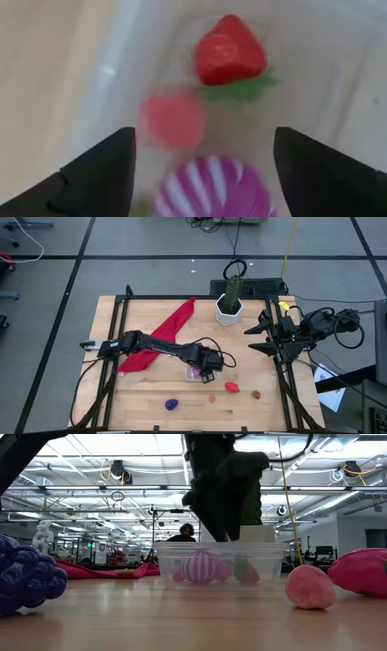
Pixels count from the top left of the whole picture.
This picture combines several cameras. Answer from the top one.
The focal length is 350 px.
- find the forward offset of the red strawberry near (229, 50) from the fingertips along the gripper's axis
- 4.5 centimeters
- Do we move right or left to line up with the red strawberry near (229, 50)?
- Right
